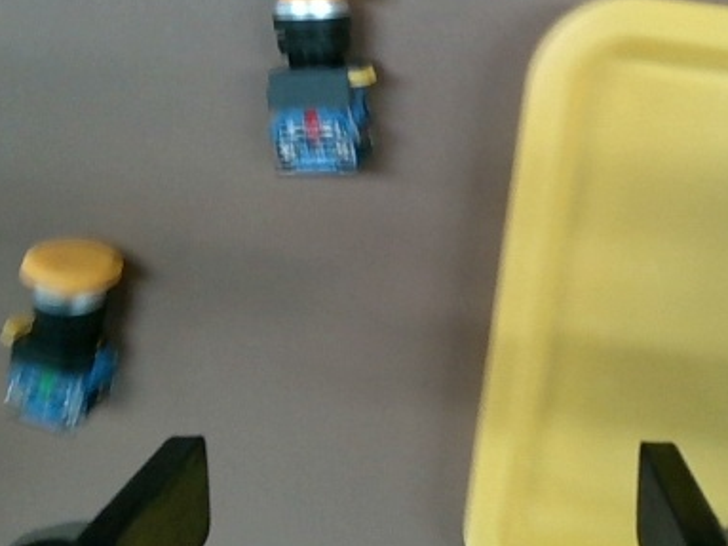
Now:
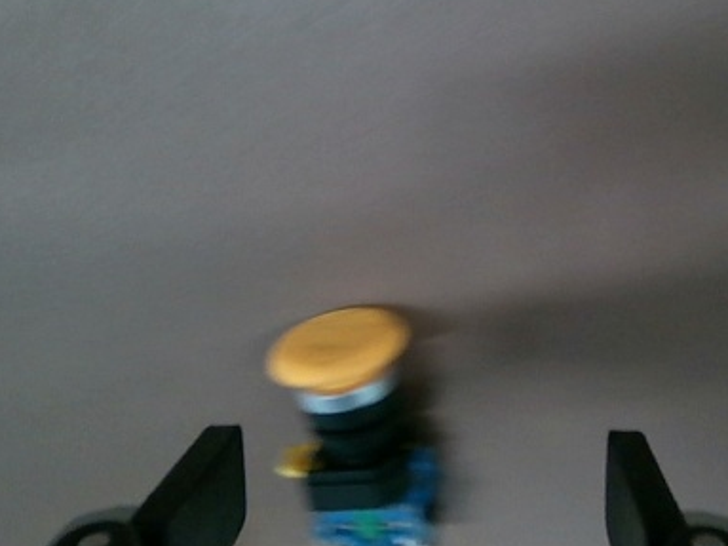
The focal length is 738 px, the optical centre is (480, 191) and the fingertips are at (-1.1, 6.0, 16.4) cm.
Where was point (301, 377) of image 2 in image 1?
[35, 273]
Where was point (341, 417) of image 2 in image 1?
[52, 308]
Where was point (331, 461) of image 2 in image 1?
[39, 331]
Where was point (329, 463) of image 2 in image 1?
[36, 332]
